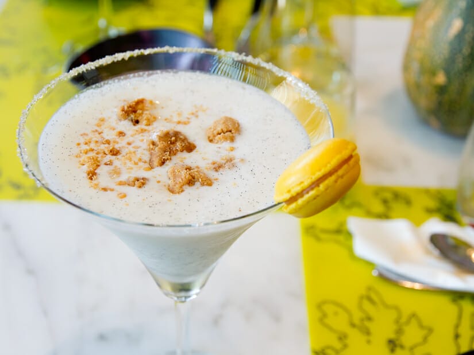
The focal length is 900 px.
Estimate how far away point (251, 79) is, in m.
0.39
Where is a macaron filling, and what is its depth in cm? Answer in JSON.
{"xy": [318, 181], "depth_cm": 31.3}
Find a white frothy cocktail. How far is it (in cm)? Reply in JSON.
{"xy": [155, 198], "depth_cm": 32.3}
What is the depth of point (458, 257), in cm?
43.1
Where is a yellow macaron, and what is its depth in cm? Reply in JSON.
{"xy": [319, 177], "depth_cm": 30.9}
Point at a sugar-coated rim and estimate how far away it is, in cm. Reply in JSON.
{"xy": [136, 53], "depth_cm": 38.3}
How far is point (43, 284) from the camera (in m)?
0.42
